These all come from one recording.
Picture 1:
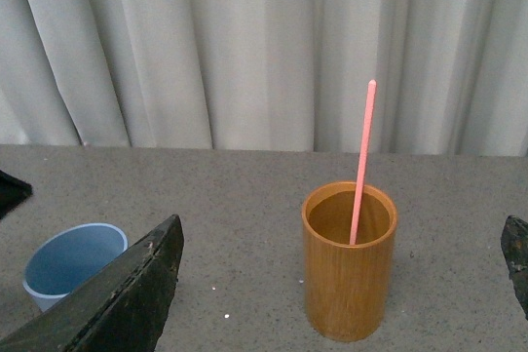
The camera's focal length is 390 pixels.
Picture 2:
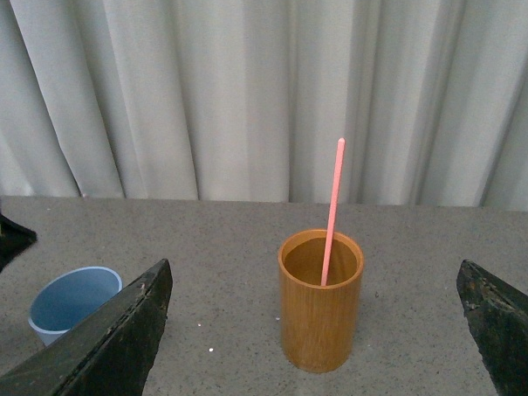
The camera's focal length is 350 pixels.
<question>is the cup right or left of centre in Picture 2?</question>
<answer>left</answer>
